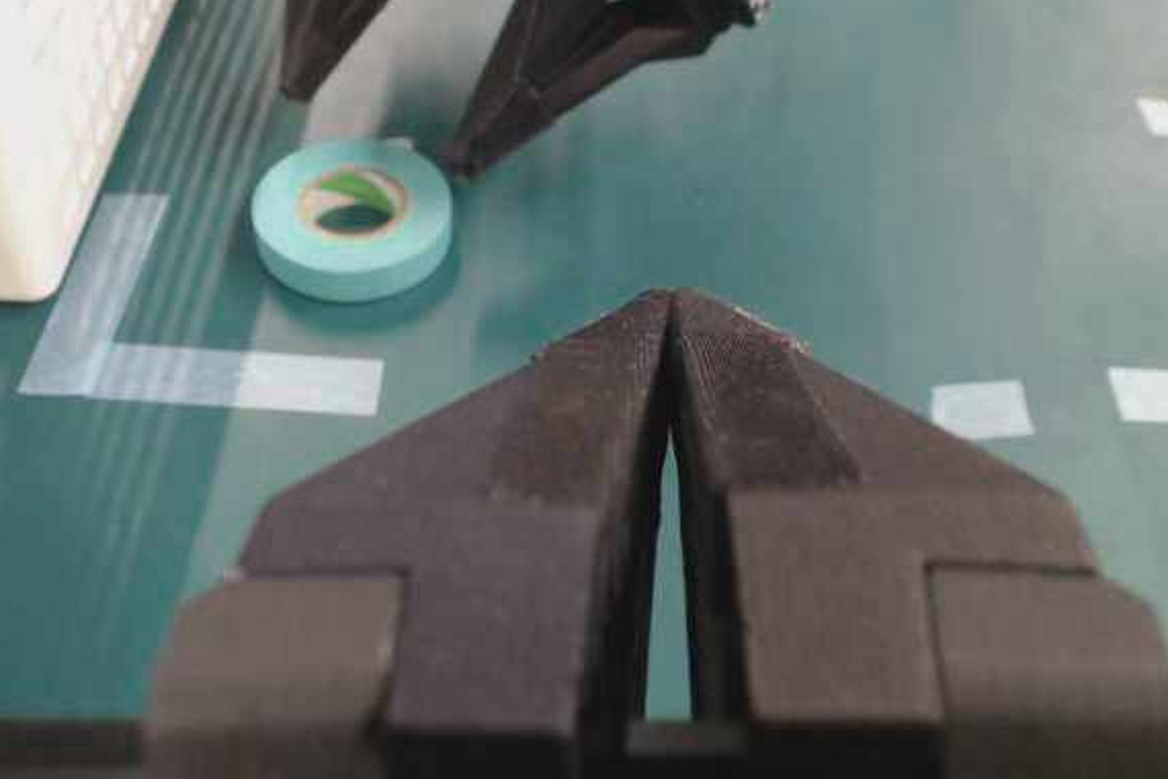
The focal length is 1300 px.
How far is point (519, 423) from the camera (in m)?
0.100
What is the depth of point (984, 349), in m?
0.352
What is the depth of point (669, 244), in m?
0.369
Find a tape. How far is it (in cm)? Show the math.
Pixel: (328, 261)
Edges: (253, 221), (451, 221)
Apparent span = 451 - 253 = 198 px
Actual span ≈ 5.2 cm
Depth = focal length * actual span / apparent span = 1300 * 5.2 / 198 = 34.1 cm
